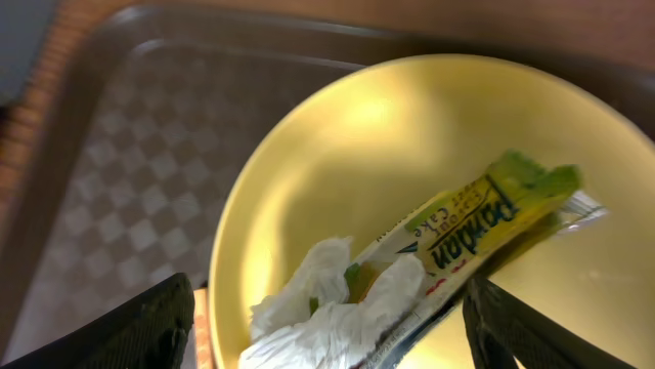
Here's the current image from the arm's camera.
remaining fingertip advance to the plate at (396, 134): 75 millimeters
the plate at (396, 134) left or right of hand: Right
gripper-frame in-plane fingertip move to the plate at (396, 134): 32 millimeters to the right / 28 millimeters up
